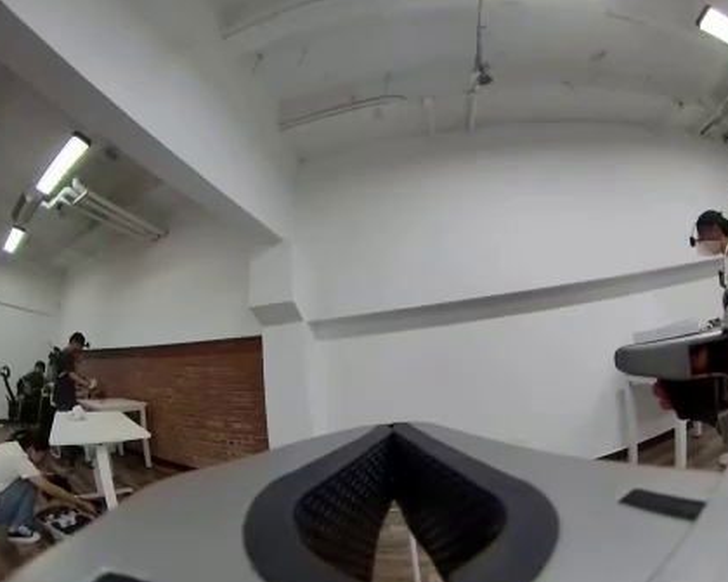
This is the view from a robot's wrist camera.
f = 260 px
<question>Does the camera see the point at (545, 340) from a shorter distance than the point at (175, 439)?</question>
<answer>yes</answer>
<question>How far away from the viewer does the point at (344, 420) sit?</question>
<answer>approximately 1.92 m</answer>
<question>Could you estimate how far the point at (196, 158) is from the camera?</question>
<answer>approximately 1.20 m</answer>
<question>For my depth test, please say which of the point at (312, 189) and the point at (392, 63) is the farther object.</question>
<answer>the point at (312, 189)</answer>
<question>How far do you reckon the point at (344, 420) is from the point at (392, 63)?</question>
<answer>approximately 2.85 m</answer>
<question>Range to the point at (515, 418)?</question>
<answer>approximately 1.62 m</answer>
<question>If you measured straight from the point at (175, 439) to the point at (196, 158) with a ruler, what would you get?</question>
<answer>approximately 2.74 m</answer>
